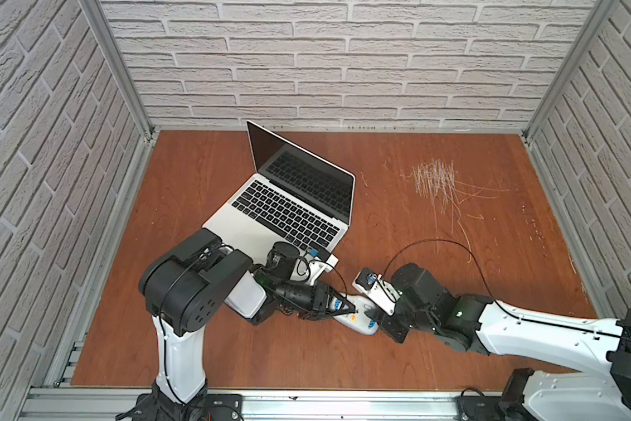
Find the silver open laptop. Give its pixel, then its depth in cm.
(296, 196), 106.7 cm
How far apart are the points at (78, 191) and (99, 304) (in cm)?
25.9
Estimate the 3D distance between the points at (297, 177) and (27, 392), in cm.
72.7
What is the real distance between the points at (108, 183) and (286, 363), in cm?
65.3
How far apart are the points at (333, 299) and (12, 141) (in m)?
0.674
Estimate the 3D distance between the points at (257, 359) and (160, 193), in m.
0.515
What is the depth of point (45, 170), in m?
0.808
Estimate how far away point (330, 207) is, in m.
1.045
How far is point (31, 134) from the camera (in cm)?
76.5
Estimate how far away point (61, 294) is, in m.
0.877
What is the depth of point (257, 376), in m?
0.805
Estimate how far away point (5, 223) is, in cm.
70.4
